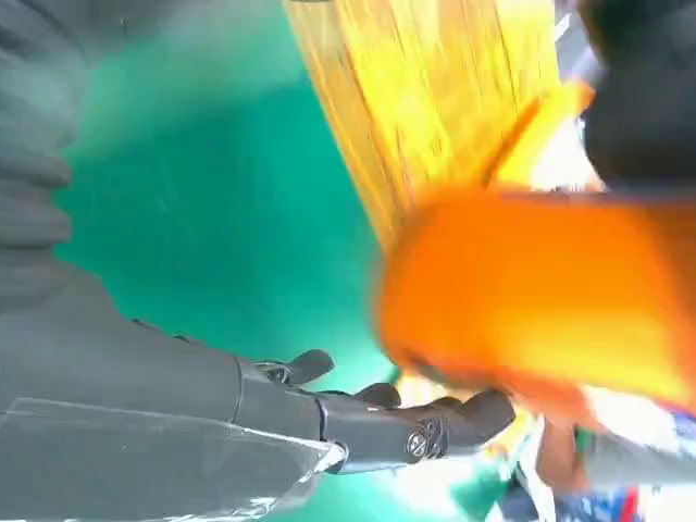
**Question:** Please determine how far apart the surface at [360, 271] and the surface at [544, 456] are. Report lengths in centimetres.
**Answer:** 72.0

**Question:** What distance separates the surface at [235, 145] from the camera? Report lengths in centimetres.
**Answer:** 25.8

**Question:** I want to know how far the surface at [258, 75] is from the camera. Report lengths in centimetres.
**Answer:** 25.6

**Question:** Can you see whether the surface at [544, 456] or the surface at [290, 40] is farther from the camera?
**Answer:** surface at [544, 456]

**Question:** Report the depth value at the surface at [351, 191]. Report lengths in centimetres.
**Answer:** 33.4

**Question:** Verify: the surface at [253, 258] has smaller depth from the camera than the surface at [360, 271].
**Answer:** Yes

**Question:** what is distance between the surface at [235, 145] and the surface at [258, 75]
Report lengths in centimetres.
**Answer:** 3.9

